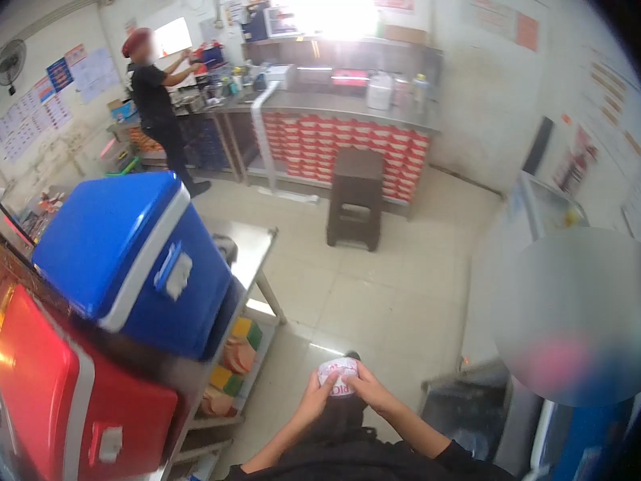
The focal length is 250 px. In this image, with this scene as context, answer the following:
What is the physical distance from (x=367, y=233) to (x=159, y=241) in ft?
4.328

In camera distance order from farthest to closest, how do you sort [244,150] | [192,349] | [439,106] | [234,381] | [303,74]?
1. [244,150]
2. [303,74]
3. [439,106]
4. [234,381]
5. [192,349]

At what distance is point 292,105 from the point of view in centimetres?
146.2

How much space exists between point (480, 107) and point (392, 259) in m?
1.285

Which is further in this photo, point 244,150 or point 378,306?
point 244,150

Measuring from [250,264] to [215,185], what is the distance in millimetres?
1732

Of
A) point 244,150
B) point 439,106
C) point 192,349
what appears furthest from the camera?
point 244,150

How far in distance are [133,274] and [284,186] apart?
1.735 meters

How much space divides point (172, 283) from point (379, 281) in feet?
4.401

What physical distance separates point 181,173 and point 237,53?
4.030ft

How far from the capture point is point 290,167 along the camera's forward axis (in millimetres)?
1861

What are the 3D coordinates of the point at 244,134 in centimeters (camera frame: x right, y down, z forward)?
(-59.2, -85.9, 178.6)

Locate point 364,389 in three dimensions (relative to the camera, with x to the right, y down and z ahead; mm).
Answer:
(79, 250, 358)

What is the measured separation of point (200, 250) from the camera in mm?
487

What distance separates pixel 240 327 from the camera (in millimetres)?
993

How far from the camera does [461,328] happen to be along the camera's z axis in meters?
1.274

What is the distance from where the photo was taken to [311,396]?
1.183 feet

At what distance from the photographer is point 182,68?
138.8cm

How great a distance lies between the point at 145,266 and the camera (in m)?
0.336

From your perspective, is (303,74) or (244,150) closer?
(303,74)

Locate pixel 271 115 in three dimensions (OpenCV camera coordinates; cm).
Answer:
(-35.3, -94.1, 165.7)

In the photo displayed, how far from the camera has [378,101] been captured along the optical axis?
1236 millimetres
